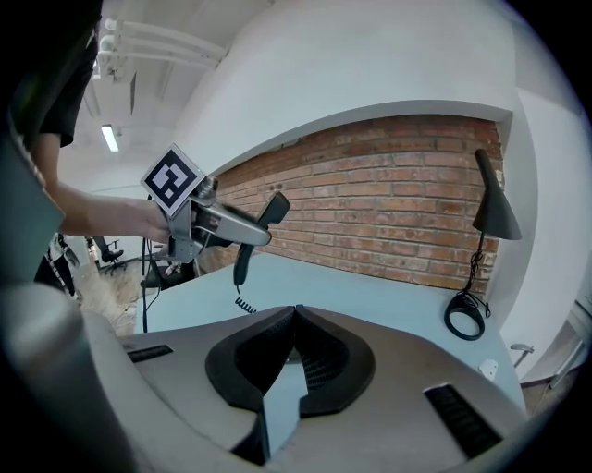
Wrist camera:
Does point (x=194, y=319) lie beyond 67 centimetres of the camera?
No
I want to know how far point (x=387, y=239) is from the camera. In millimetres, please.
516 millimetres
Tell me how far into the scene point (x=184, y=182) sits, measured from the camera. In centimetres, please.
12.8 centimetres
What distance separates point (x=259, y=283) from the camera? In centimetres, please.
60.1 centimetres
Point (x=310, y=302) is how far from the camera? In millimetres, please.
461 millimetres
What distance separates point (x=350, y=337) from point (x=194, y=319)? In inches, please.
20.5 inches
